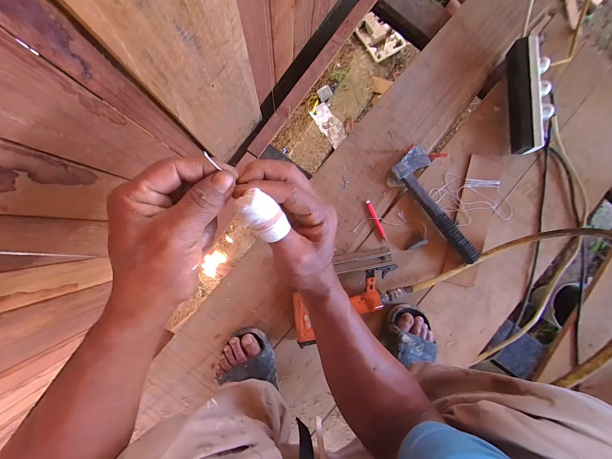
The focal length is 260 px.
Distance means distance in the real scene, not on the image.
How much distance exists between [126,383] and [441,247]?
606mm

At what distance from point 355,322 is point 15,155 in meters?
0.342

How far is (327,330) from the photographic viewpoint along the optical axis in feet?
0.934

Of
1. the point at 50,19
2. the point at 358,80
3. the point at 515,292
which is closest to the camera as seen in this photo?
the point at 50,19

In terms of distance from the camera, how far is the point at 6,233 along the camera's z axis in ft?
0.797

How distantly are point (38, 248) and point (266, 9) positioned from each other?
1.368 feet

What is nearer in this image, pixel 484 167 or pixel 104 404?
pixel 104 404

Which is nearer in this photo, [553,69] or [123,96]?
[123,96]

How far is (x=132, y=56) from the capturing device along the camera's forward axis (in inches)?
9.01

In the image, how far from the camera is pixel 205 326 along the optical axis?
579 mm

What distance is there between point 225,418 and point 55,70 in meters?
0.345

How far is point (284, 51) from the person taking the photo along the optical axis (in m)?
0.516

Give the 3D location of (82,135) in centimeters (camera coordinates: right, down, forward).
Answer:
(-21.4, -9.0, 25.2)

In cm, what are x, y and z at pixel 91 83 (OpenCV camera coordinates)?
(-18.6, -12.7, 22.9)

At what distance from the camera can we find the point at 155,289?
18.9 centimetres

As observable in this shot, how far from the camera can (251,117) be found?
539 millimetres

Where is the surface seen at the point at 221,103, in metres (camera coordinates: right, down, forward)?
(-0.129, -0.191, 0.400)

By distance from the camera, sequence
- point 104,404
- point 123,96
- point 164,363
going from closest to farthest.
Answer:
point 104,404 → point 123,96 → point 164,363

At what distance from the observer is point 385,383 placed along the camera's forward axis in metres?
0.292

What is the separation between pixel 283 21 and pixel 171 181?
0.405 metres

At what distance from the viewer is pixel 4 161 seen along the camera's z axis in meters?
0.207

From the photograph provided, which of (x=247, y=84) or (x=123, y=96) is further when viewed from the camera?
(x=247, y=84)

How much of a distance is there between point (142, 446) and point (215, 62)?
0.408m
